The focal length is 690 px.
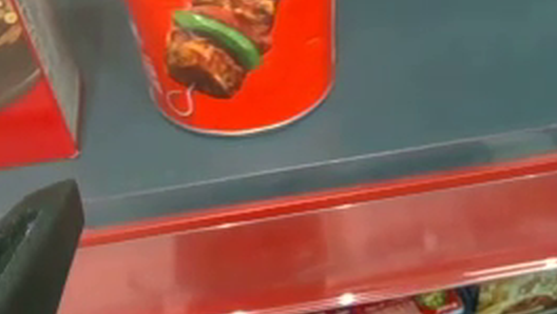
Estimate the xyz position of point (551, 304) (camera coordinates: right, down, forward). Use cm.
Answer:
(22.8, 12.3, 56.1)

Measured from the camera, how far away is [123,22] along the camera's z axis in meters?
0.289

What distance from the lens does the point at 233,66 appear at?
21.7cm

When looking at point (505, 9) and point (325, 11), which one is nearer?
point (325, 11)

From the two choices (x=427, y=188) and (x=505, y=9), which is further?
(x=505, y=9)

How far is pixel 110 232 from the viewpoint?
21.0 cm

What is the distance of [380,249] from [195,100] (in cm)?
7.6

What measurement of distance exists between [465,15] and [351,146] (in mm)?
84

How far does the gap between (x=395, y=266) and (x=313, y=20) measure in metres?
0.081

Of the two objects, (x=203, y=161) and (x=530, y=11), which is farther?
(x=530, y=11)

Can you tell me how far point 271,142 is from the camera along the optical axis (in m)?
0.230

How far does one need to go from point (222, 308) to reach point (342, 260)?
0.042m

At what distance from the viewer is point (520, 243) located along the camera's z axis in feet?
0.736

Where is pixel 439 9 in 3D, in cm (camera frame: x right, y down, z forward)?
(6.2, -5.6, 27.6)

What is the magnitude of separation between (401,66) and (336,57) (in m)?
0.024

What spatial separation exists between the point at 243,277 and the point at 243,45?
0.071 m

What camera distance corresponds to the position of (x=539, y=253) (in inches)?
8.92

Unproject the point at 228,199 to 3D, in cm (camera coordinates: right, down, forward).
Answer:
(-1.6, 1.4, 22.0)

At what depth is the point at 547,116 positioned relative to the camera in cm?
22.6

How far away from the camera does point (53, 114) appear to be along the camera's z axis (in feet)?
0.730

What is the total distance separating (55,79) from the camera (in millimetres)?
225
